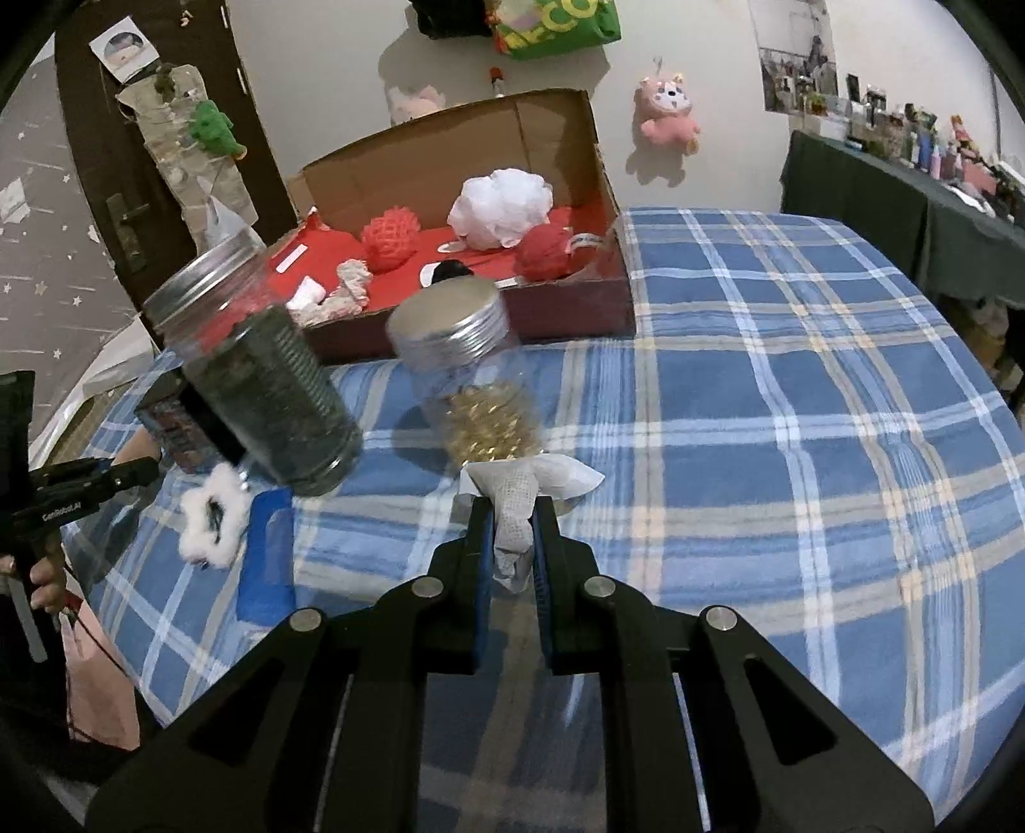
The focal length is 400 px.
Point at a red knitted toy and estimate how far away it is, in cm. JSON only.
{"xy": [389, 238], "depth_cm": 33.3}
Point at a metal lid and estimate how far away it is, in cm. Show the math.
Pixel: (453, 319)
Edges: (395, 347), (502, 301)
Size in the image = √((502 − 395)² + (347 − 301)²) = 116 px
True size ≈ 3.8 cm
Depth = focal length × true size ÷ size in the image = 400 × 3.8 ÷ 116 = 13.1 cm
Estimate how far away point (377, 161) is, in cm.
37.8
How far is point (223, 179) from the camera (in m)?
0.90
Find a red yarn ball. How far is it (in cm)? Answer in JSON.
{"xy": [542, 252], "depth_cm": 25.7}
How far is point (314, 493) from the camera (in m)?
0.18
